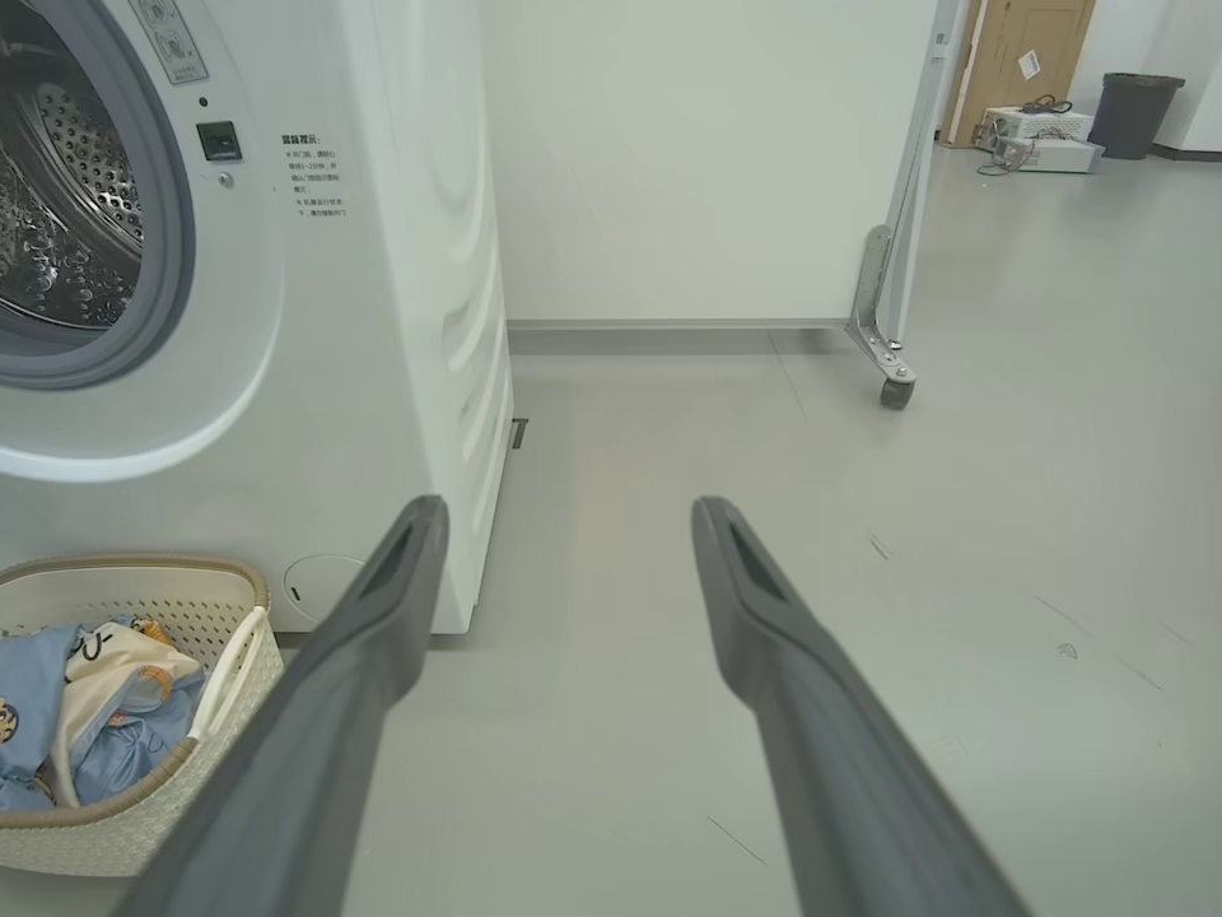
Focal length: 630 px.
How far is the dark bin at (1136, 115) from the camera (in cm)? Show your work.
True size ≈ 21.7 cm
Opposite edges: (1099, 106), (1161, 122)
Size in the image = √((1161 - 1099)² + (122 - 106)²) = 64 px
Depth = focal length × true size / size in the image = 630 × 21.7 / 64 = 213.6 cm
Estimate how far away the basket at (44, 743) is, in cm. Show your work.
True size ≈ 25.4 cm
Opposite edges: (44, 561), (44, 871)
Size in the image = 871 - 561 = 310 px
Depth = focal length × true size / size in the image = 630 × 25.4 / 310 = 51.6 cm
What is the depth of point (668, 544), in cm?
75.0
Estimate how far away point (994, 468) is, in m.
0.839
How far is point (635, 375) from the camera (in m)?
1.094
